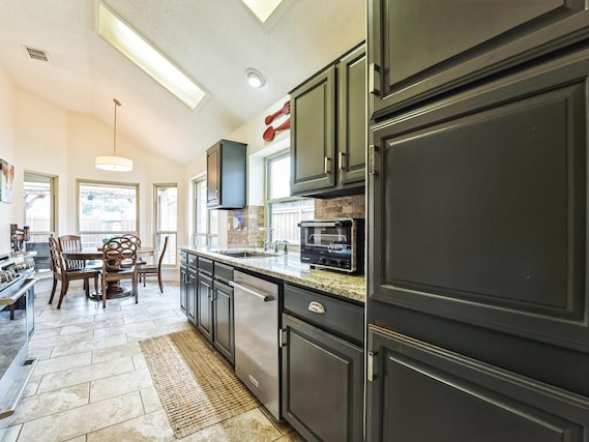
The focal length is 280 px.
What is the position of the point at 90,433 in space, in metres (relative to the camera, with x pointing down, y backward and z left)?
(1.22, -1.57, 1.18)

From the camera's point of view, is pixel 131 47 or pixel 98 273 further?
pixel 98 273

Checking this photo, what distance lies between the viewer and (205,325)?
2715 millimetres

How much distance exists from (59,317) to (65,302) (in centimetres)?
83

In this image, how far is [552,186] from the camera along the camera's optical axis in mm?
633

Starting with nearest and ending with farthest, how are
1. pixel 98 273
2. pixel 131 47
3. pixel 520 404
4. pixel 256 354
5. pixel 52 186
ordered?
pixel 520 404 → pixel 256 354 → pixel 131 47 → pixel 98 273 → pixel 52 186

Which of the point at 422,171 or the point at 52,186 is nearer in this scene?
the point at 422,171

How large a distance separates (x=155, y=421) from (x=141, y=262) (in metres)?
3.74

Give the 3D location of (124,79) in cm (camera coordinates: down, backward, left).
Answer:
(-189, -365, 227)

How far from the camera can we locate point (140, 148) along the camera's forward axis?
5888 mm

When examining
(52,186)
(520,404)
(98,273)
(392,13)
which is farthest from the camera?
(52,186)

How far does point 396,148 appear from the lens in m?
0.95

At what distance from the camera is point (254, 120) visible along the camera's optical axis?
11.0 ft

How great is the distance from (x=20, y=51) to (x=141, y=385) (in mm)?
4368

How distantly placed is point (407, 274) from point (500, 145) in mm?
436

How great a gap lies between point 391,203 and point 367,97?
421 mm

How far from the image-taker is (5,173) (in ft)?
12.2

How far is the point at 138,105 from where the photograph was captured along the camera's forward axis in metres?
4.16

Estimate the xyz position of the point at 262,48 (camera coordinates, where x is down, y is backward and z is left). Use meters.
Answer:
(-1.45, -2.33, 0.27)

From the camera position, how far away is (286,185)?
319 centimetres

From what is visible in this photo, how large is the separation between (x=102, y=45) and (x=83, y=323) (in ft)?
10.8

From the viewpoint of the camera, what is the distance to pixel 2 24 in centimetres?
300

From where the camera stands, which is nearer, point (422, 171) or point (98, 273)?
point (422, 171)
